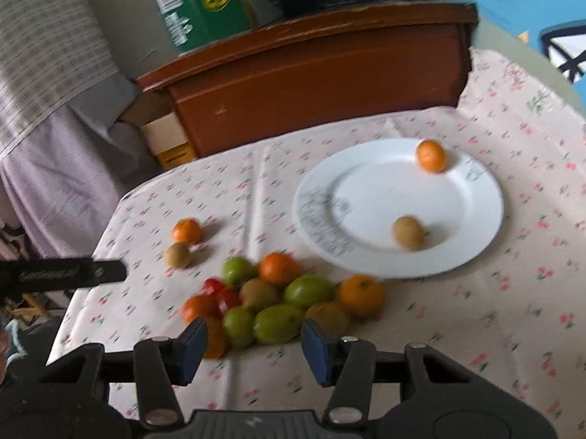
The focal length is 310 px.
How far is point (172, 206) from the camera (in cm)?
42.0
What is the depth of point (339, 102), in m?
0.399
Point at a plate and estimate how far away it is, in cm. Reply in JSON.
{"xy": [349, 201], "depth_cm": 29.8}
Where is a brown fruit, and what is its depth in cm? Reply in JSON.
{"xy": [409, 233], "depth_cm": 21.9}
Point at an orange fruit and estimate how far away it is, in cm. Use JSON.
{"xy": [360, 294], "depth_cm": 20.2}
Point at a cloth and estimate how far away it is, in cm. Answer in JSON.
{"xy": [512, 315], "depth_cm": 16.1}
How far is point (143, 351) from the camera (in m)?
0.086
